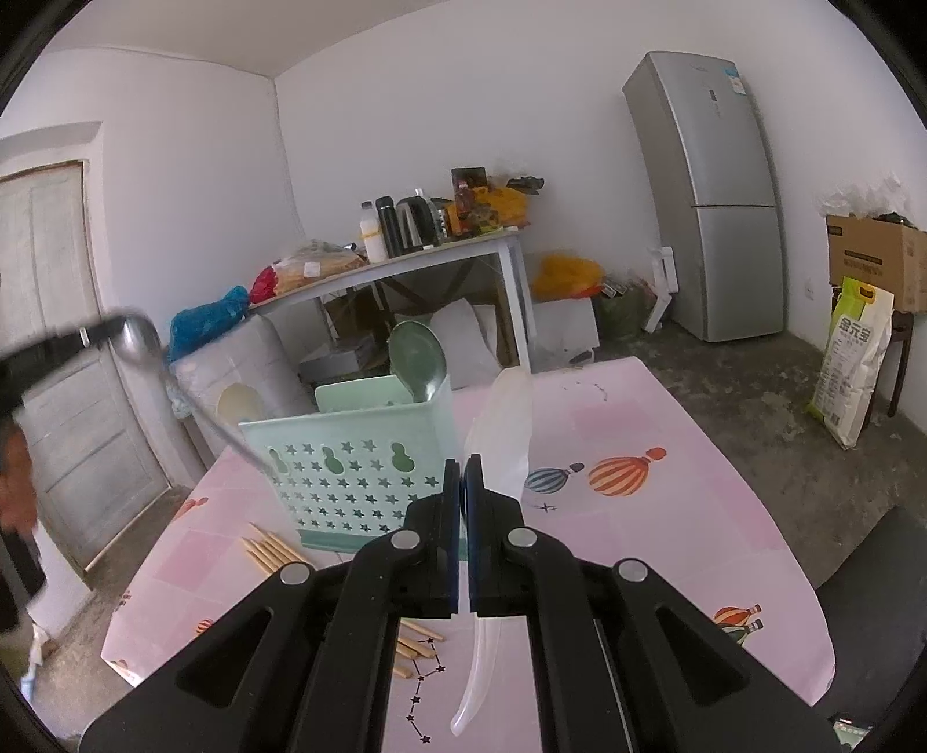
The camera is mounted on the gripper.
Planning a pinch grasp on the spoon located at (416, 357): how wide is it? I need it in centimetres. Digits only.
4.9
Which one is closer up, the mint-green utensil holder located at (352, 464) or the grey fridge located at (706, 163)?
mint-green utensil holder
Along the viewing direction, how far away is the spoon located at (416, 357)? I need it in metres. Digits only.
0.235
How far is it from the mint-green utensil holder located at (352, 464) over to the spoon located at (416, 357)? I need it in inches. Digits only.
3.5
